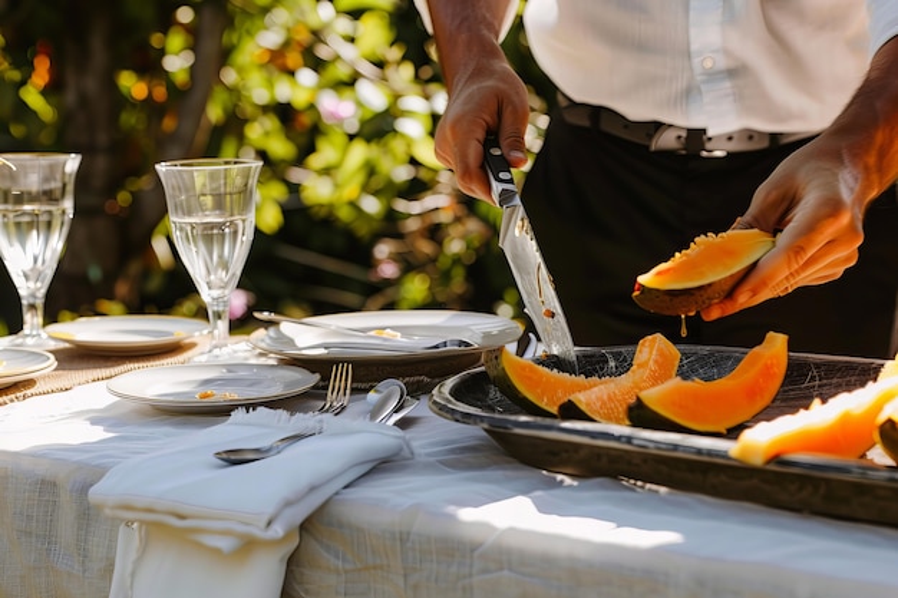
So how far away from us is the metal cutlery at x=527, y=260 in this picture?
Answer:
Approximately 1.57 m.
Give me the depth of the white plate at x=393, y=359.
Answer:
Approximately 1.62 m.
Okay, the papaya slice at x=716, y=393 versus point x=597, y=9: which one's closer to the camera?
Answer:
The papaya slice at x=716, y=393.
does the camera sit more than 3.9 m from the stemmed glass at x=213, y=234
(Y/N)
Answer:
N.
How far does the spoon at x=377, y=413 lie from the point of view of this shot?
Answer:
Approximately 1.51 m.
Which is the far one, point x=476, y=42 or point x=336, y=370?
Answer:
Point x=476, y=42.
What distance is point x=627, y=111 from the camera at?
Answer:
Approximately 2.06 m.
